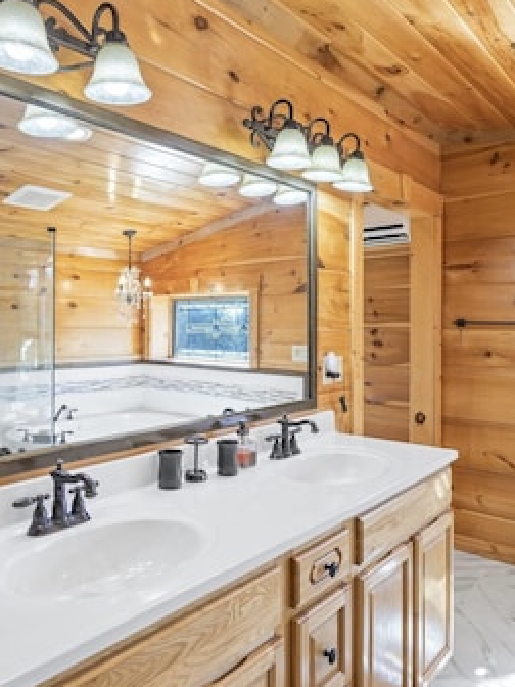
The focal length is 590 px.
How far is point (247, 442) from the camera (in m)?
1.962
